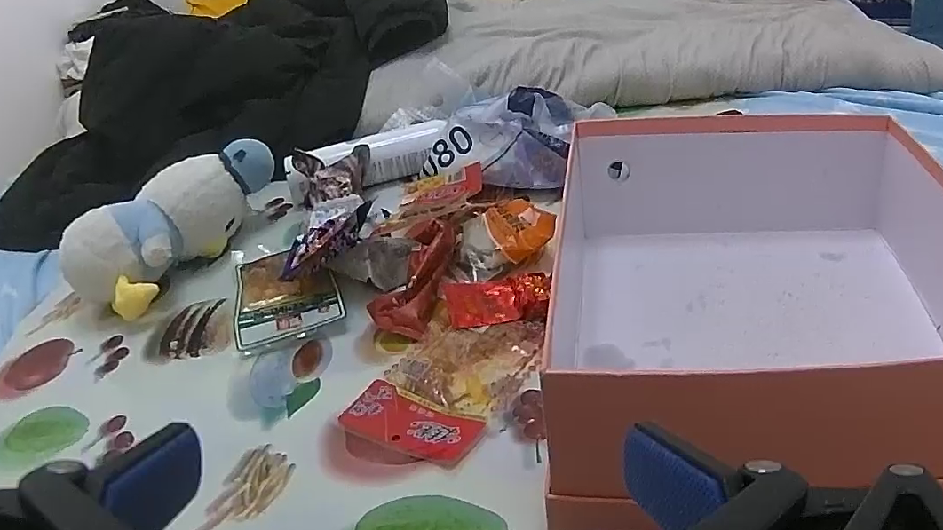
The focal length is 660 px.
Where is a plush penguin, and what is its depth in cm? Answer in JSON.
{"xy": [118, 249], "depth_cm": 60.9}
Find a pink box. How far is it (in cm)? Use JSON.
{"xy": [789, 288], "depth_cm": 48.4}
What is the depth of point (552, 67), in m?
0.879
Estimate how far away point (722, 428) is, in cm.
27.8
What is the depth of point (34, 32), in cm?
173.4
